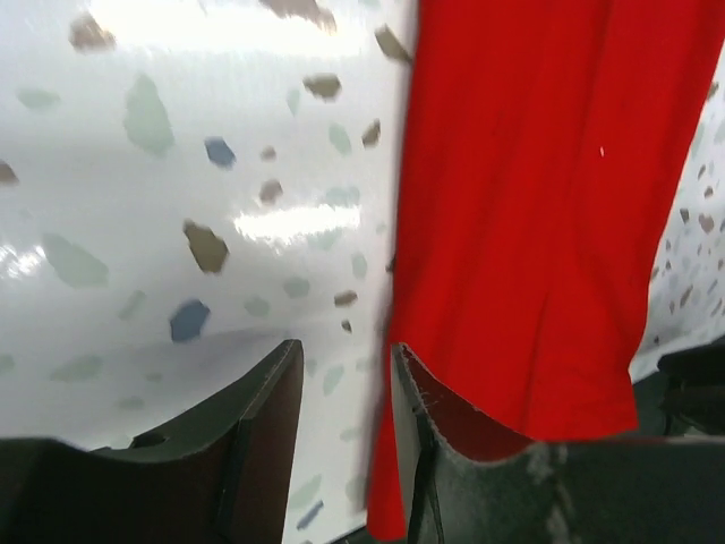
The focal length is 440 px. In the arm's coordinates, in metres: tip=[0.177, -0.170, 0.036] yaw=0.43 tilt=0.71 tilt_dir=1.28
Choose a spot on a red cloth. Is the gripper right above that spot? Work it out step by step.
Red cloth: at (544, 227)
Where the gripper would land: (309, 316)
Gap right in the picture ≈ 0.126 m
Gap up in the picture ≈ 0.023 m
Picture right, in the arm's axes = (cos(yaw), sin(yaw)) = (cos(0.43), sin(0.43)) = (0.909, 0.417)
Picture up, in the arm's axes = (-sin(yaw), cos(yaw)) = (-0.417, 0.909)
Move = gap right × picture right + gap up × picture up = 0.126 × (0.909, 0.417) + 0.023 × (-0.417, 0.909) = (0.105, 0.073) m
New position = tip + move = (0.177, -0.170) + (0.105, 0.073) = (0.282, -0.097) m
Length of the move = √(0.105² + 0.073²) = 0.128 m
Lined up (within 0.02 m)? 0.128 ≥ 0.02, so no
